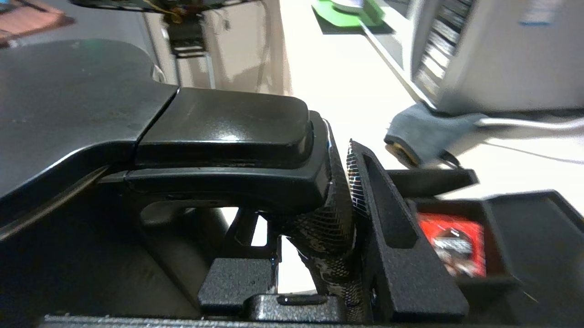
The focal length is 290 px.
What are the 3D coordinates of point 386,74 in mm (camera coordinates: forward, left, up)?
(673, -210, 211)

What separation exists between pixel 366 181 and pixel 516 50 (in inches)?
20.05

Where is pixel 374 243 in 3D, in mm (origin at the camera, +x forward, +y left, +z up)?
(80, -21, -21)

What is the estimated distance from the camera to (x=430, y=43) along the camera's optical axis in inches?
19.84

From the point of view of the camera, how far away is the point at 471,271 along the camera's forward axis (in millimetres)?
292

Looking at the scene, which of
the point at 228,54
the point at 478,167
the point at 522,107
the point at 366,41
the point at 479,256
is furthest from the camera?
the point at 228,54

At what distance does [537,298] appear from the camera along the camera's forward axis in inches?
12.31

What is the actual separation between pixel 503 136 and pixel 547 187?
11.6cm

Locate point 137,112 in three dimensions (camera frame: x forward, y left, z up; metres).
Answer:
(0.074, 0.040, 0.014)

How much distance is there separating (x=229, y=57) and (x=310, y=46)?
2.736 ft

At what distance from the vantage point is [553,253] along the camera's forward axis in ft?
1.14

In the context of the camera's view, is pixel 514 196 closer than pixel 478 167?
Yes

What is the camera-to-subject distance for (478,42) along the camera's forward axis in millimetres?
435

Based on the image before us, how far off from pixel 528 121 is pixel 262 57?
4.096 ft

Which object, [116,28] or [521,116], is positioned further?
[116,28]

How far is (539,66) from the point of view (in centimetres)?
48.1

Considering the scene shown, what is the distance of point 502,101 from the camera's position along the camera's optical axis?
0.52m

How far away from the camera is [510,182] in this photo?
0.44m

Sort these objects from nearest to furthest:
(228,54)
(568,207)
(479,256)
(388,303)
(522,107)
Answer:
(388,303) → (479,256) → (568,207) → (522,107) → (228,54)

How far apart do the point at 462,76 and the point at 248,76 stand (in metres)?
1.27

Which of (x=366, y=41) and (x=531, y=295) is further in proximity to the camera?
(x=366, y=41)

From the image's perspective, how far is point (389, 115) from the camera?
0.56 metres

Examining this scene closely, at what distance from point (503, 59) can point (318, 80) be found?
33.6 centimetres
